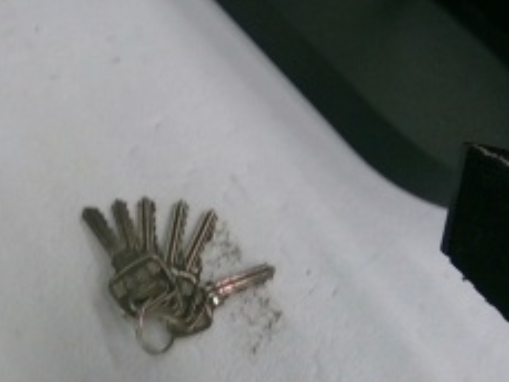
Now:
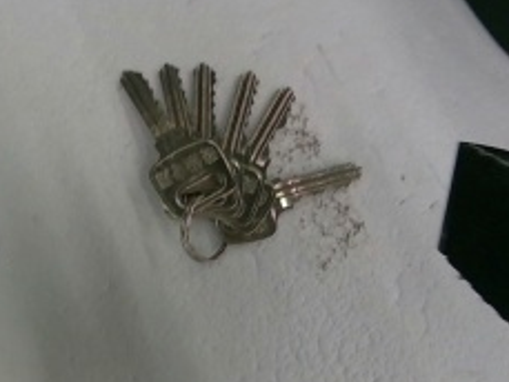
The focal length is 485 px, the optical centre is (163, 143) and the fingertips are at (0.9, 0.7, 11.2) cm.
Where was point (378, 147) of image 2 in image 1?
[287, 250]
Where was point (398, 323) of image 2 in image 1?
out of view
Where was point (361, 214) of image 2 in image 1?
[279, 304]
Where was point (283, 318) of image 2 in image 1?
out of view
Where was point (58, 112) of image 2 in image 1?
[34, 244]
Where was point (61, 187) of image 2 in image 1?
[37, 304]
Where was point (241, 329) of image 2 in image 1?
out of view
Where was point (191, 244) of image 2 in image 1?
[145, 341]
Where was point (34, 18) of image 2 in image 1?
[13, 173]
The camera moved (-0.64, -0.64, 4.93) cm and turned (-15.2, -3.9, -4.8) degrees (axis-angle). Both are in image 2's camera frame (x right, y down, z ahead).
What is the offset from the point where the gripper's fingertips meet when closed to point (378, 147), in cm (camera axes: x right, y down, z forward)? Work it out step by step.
Same point in image 1: (287, 250)
Lens distortion: small
With the camera's turn undone = (287, 250) rotated by (15.2, 3.9, 4.8) degrees = (315, 132)
Parallax in x = 315 - 378 = -63 px
Pixels from centre = 315 - 163 = 152 px
Depth = (focal length * move right - pixels from centre * move ahead) / parallax = (485 * (-0.64) - 152 * 4.93) / (-63) = (-310.4 - 749.36) / (-63) = -1059.76 / (-63) = 16.8 cm
Right of the camera = (x - centre x) * depth / focal length = (378 - 163) * 16.8 / 485 = 7.4 cm
Down from the camera = (y - centre y) * depth / focal length = (147 - 143) * 16.8 / 485 = 0.1 cm
Offset = (right, down, depth) - fingertips = (7.4, 0.1, 16.8) - (0.9, 0.7, 11.2) = (6.5, -0.6, 5.6) cm
Between the fingers? no
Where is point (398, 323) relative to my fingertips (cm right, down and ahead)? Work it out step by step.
Same point in image 1: out of view, so can't triangulate
Depth by eye: about 15.1 cm
Right of the camera = (x - centre x) * depth / focal length = (398 - 163) * 15.1 / 485 = 7.3 cm
Down from the camera = (y - centre y) * depth / focal length = (323 - 143) * 15.1 / 485 = 5.6 cm
Offset = (right, down, depth) - fingertips = (7.3, 5.6, 15.1) - (0.9, 0.7, 11.2) = (6.4, 4.9, 3.9) cm
Between the fingers? no
